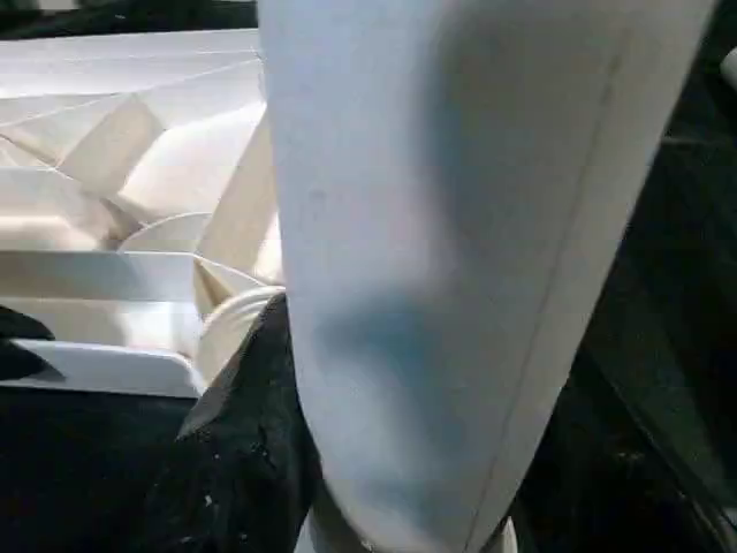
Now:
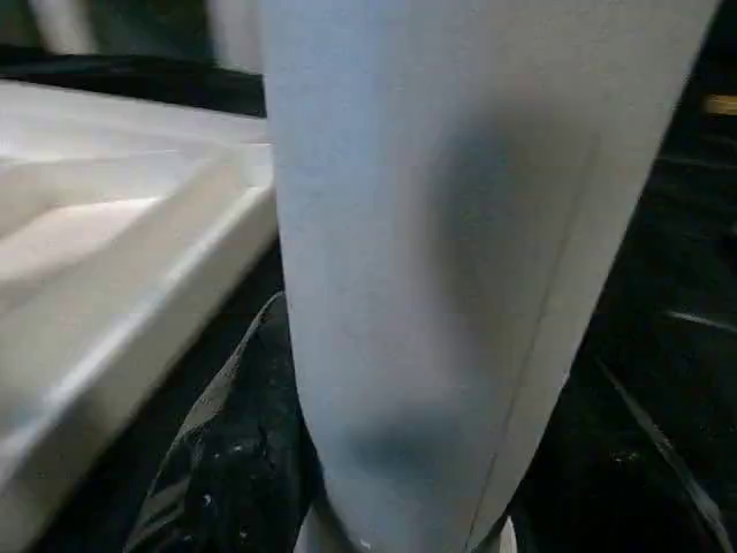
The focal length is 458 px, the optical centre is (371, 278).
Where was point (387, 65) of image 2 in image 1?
out of view
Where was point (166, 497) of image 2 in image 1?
on the gripper
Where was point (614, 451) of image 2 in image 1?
on the gripper
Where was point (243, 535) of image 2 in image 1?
on the gripper
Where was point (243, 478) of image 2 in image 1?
on the gripper
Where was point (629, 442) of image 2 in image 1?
on the gripper
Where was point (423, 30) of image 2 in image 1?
out of view
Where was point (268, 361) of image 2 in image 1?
on the gripper
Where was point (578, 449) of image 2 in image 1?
on the gripper
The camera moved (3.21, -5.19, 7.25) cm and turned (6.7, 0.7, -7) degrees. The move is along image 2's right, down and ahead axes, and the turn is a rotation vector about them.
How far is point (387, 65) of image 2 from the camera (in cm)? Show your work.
Same point in image 1: out of view, so can't triangulate
Depth by eye ≈ 4.1 cm
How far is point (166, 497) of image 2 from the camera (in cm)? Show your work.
Same point in image 1: it moves with the camera, so can't triangulate
Depth by eye ≈ 5.7 cm
